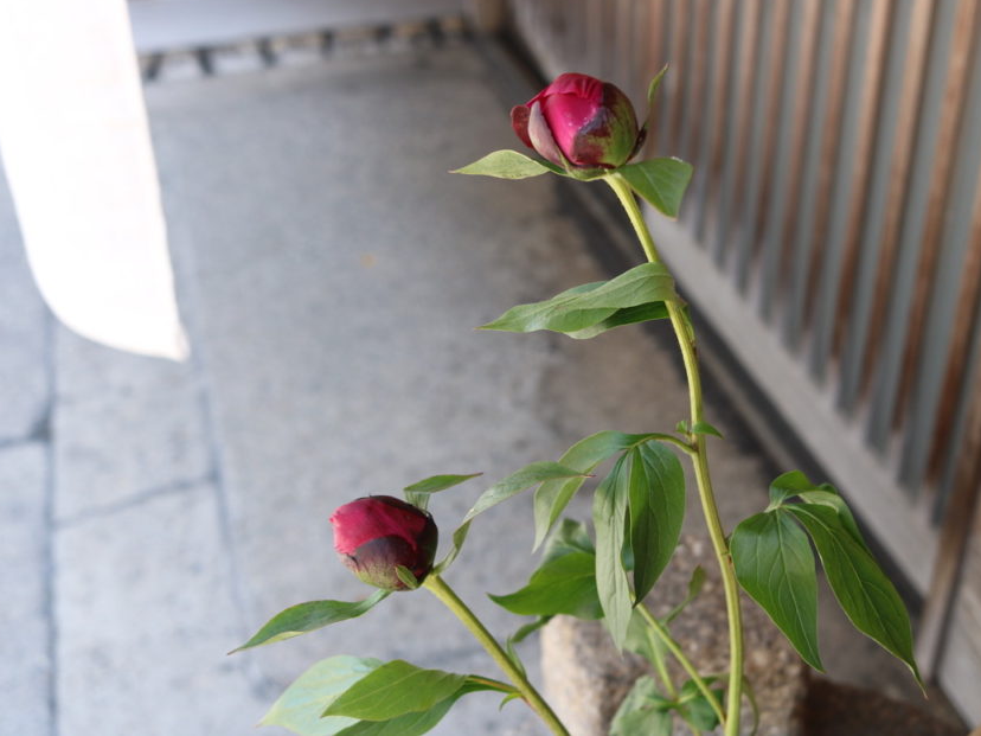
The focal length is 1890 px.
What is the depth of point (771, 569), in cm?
64.2
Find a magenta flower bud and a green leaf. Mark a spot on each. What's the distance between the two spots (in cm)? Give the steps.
Magenta flower bud: pixel (579, 123), depth ≈ 62.3 cm
Green leaf: pixel (611, 548), depth ≈ 65.7 cm
Gap in the image plane ≈ 14.4 cm
Depth gap = 65.7 - 62.3 = 3.4 cm
Total distance = √(gap in the image plane² + depth gap²) = √(14.4² + 3.4²) = 14.8 cm
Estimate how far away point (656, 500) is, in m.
0.66
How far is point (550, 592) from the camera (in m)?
0.76
